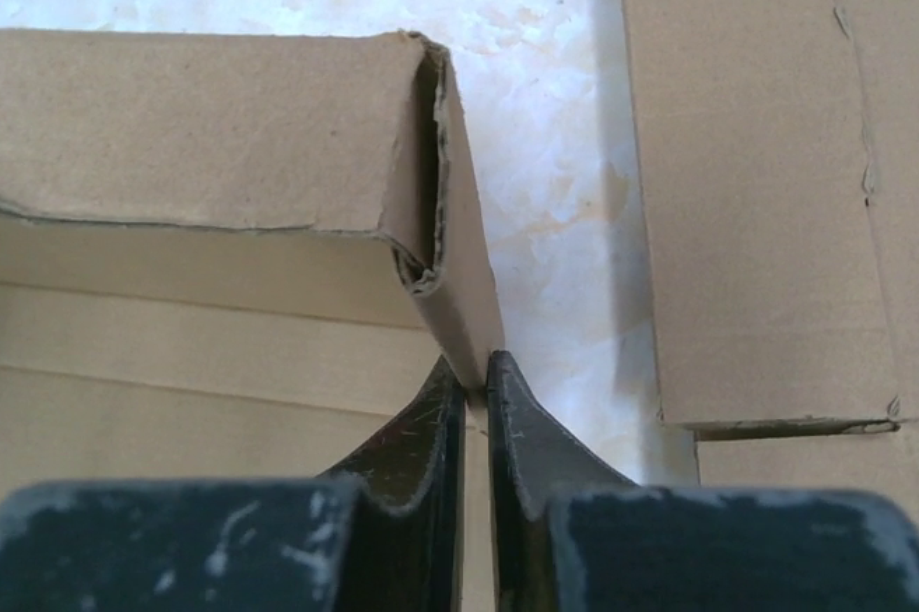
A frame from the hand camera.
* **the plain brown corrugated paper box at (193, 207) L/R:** left
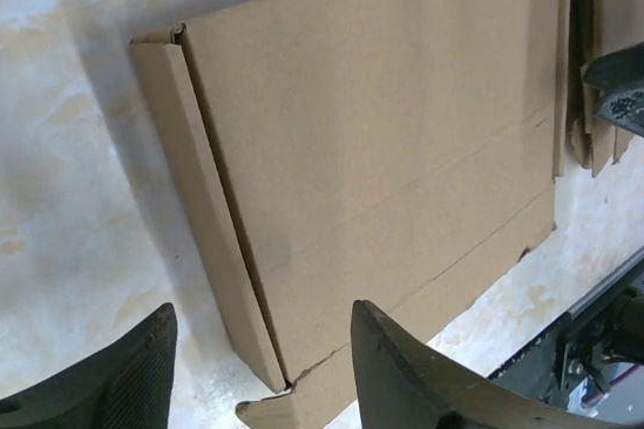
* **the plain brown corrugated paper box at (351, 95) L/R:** right
